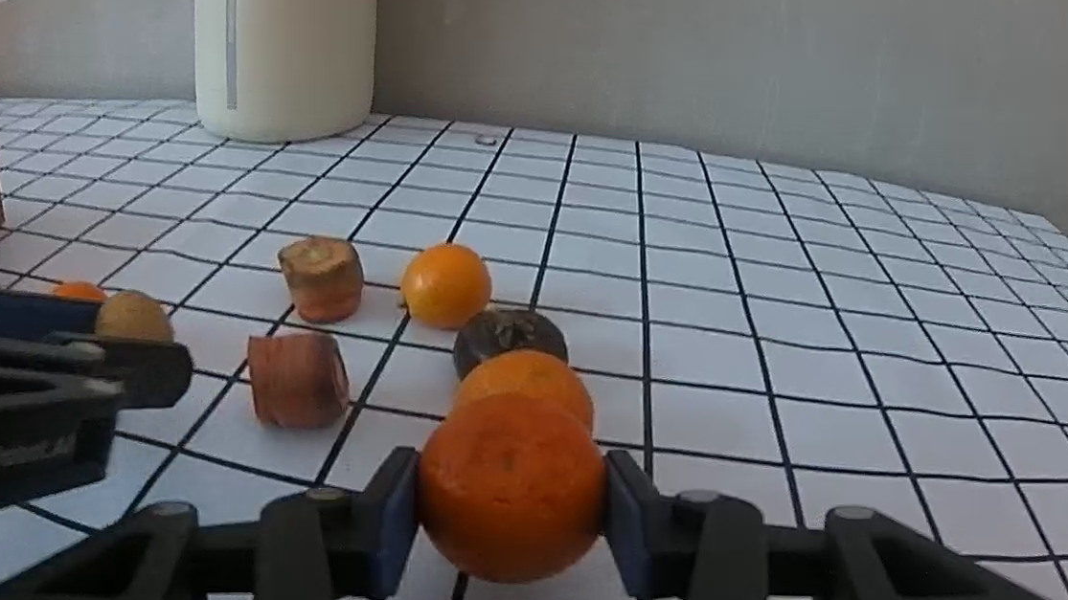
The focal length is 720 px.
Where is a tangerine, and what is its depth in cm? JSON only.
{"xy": [511, 473], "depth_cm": 12.9}
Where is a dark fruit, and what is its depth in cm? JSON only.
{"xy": [489, 334], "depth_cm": 24.1}
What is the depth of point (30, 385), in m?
0.106
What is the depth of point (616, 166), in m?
0.477
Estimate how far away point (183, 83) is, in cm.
58.1
